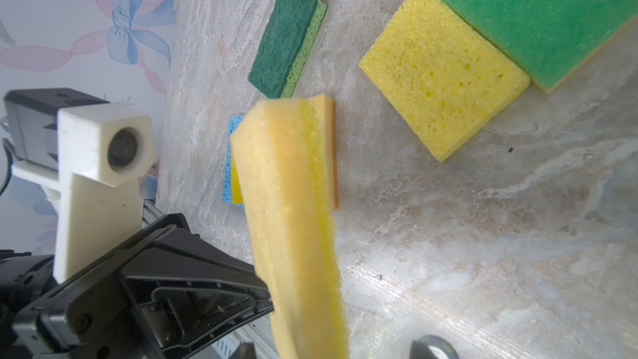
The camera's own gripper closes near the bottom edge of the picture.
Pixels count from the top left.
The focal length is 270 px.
Q1. What's the sideways correction so the jaws line up with the green-faced sponge at (297, 14)? [metres] Answer in JSON. Count right as positive.
A1. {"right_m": -0.034}

Q2. Straight-line distance, gripper fingertips to the yellow sponge at (445, 77)? [metres] Answer in JSON.
A2. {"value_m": 0.208}

Q3. How far ahead of your fingertips is the green-faced sponge at (297, 14), counting only the way the gripper faces? [metres] Answer in JSON.
A3. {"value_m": 0.299}

